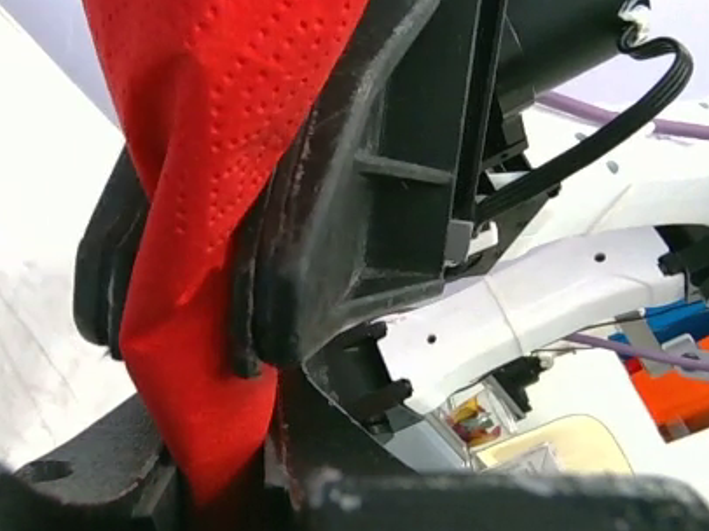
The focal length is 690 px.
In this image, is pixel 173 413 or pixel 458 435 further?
pixel 458 435

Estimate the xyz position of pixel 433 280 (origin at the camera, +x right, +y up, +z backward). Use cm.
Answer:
(1.4, -0.3, -13.0)

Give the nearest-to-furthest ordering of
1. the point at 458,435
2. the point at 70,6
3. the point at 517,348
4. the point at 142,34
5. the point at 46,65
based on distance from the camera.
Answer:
the point at 142,34 → the point at 517,348 → the point at 46,65 → the point at 70,6 → the point at 458,435

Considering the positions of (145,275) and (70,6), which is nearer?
(145,275)

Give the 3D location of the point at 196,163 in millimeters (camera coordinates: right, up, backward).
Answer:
(-16, 10, -68)

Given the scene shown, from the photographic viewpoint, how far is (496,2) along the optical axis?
6.00 inches

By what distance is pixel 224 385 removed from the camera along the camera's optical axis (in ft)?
0.256

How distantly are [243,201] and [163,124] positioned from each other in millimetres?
12

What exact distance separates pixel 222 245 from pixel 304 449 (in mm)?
27

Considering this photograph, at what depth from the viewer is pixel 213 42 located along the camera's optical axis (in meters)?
0.063

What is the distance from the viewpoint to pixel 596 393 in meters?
2.676

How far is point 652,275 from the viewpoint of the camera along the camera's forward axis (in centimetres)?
44.5

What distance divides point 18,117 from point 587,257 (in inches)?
17.03

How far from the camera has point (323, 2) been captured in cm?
6.7

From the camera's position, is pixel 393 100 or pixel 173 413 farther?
pixel 393 100

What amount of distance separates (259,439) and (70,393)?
37.7 centimetres

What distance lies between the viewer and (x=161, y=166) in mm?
71

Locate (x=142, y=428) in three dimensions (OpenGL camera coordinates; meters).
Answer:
(-0.027, -0.021, -0.086)

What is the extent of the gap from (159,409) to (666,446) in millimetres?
2763

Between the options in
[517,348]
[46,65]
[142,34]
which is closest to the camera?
[142,34]

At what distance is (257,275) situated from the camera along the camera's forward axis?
0.245ft

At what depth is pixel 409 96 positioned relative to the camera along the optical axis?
0.421 ft

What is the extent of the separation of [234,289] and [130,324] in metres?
0.012
